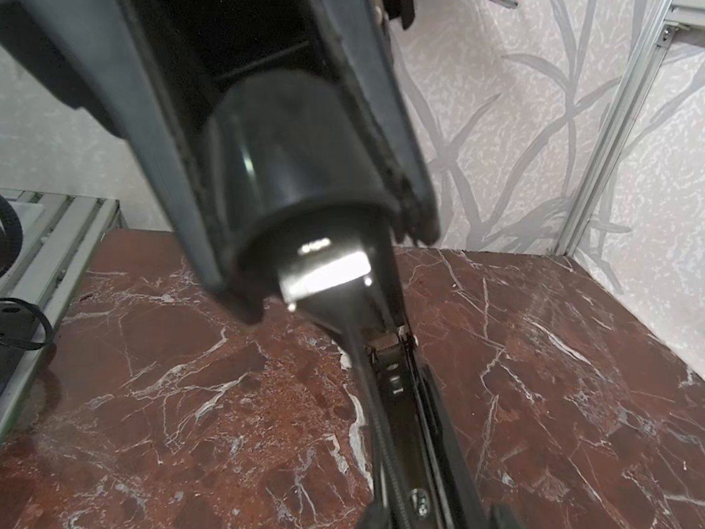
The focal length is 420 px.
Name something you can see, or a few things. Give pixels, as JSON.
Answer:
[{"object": "stapler", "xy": [298, 183]}]

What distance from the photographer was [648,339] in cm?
53.1

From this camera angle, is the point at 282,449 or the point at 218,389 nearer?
the point at 282,449

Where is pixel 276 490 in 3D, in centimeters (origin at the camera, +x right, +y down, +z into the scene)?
(-5.0, 14.8, 30.4)

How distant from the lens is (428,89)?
0.600 meters

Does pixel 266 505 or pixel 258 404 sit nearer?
pixel 266 505

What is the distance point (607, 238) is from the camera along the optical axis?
0.684 m

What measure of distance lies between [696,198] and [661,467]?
38.8 cm

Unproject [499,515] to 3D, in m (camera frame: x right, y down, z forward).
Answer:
(0.030, 0.048, 0.080)

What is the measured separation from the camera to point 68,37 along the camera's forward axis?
0.241ft

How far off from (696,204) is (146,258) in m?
0.724

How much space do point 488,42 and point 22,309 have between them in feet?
1.940

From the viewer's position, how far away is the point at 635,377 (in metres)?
0.457

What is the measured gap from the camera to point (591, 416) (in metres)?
0.396

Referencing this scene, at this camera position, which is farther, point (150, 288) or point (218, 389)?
point (150, 288)

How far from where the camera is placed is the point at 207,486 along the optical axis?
0.304 m

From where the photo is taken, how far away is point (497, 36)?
22.70 inches

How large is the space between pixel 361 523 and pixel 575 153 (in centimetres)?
75.5
